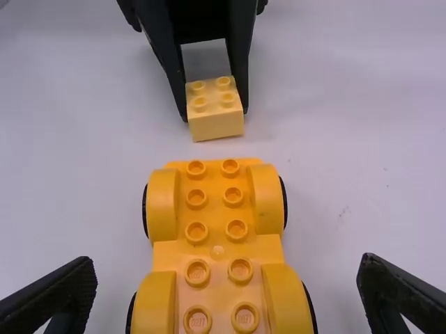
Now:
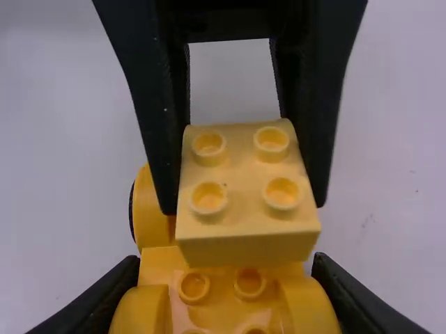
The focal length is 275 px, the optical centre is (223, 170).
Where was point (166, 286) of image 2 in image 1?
[175, 272]
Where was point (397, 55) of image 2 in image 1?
[380, 64]
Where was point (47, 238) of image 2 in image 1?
[69, 233]
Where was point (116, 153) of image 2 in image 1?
[125, 157]
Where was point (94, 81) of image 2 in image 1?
[102, 89]
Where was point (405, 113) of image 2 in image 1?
[383, 121]
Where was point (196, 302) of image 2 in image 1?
[199, 285]
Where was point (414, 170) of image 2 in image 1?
[387, 173]
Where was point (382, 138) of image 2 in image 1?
[361, 144]
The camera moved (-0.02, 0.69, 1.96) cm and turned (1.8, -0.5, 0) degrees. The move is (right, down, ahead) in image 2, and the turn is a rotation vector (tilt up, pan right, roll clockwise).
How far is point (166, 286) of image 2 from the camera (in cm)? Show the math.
Same point in image 1: (175, 272)
Lens distortion: small
Corrected for the turn = (175, 272) rotated by (-1.8, 0.5, 0) degrees = (177, 282)
Disparity in x = 177 - 166 = 11 px
Pixels from centre = 177 - 223 = -46 px
Depth = (focal length * move right - pixels from centre * move ahead) / disparity = (275 * (-0.02) - (-46) * 1.96) / 11 = (-5.5 - (-90.16)) / 11 = 84.66 / 11 = 7.7 cm
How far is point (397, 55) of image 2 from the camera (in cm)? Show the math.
Same point in image 1: (380, 64)
Lens distortion: small
Corrected for the turn = (380, 64) rotated by (-1.8, 0.5, 0) degrees = (381, 73)
Disparity in y = 73 - 55 = 18 px
Pixels from centre = 73 - 170 = -97 px
Depth = (focal length * move down - pixels from centre * move ahead) / disparity = (275 * 0.69 - (-97) * 1.96) / 18 = (189.75 - (-190.12)) / 18 = 379.87 / 18 = 21.1 cm
